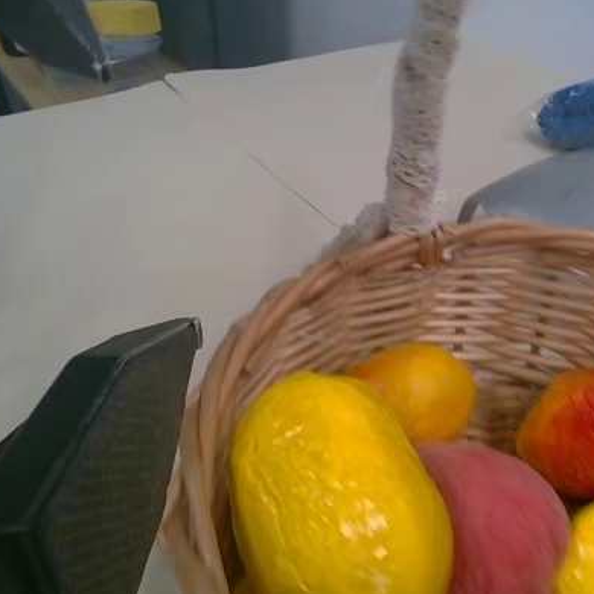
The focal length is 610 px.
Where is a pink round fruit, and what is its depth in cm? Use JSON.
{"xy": [510, 523], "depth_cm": 16.9}
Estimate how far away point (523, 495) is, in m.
0.177
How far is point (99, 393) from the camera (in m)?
0.068
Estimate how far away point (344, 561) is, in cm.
13.9
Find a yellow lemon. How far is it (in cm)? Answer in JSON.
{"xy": [341, 514], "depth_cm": 14.3}
